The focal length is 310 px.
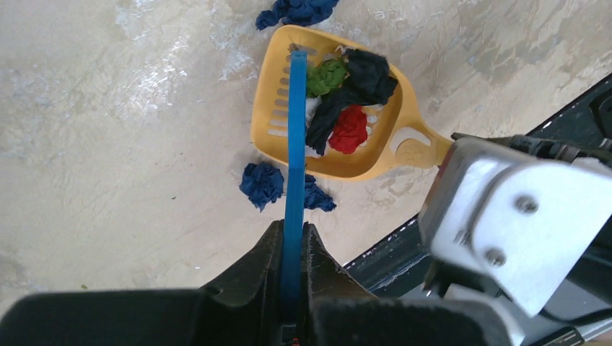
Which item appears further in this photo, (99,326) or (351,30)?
(351,30)

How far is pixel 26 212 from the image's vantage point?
297mm

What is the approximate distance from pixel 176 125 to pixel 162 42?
0.070 meters

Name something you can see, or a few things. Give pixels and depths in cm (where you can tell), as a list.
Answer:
- scoop (349, 167): 25.9 cm
- flat blue scraper (295, 144)

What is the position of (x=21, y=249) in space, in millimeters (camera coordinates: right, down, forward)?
(-300, 76, 318)

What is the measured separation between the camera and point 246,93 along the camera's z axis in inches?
10.66

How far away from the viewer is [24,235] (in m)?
0.310

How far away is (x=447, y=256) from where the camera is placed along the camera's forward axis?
0.104m

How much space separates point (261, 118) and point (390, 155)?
0.105 meters

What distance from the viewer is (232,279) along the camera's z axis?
0.080 meters

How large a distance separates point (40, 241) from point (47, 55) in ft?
0.647

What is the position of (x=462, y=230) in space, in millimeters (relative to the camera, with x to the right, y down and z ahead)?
(50, 18, 101)

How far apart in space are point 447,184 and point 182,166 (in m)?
0.257

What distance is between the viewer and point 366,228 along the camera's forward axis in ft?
1.249

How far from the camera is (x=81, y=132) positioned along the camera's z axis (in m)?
0.265

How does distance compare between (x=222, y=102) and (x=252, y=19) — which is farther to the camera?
(x=222, y=102)

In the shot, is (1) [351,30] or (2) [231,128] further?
(2) [231,128]

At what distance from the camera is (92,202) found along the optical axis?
11.93 inches
